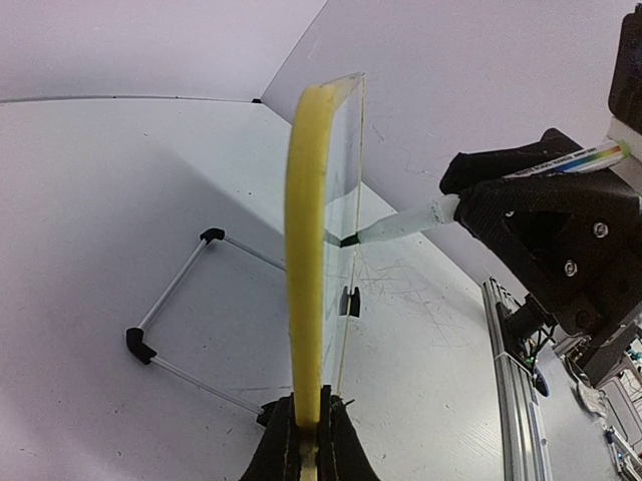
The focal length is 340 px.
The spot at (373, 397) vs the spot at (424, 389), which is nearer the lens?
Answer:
spot at (373, 397)
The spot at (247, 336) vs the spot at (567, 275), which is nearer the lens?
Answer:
spot at (567, 275)
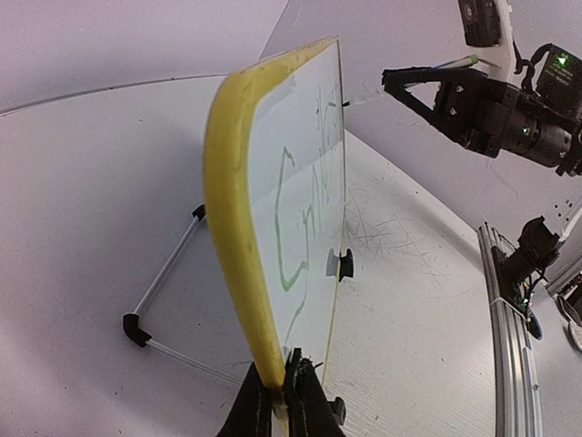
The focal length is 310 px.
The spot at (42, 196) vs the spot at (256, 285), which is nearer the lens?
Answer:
spot at (256, 285)
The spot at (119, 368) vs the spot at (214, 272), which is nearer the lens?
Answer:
spot at (119, 368)
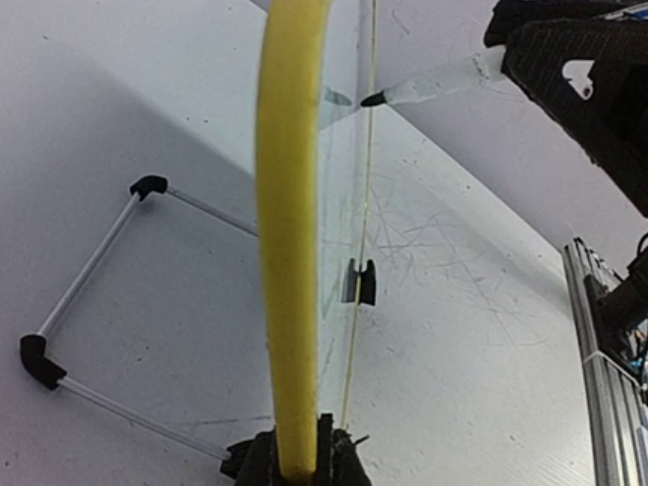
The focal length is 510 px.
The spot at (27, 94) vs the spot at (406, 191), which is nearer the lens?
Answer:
spot at (27, 94)
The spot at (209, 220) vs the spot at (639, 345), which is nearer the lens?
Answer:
spot at (209, 220)
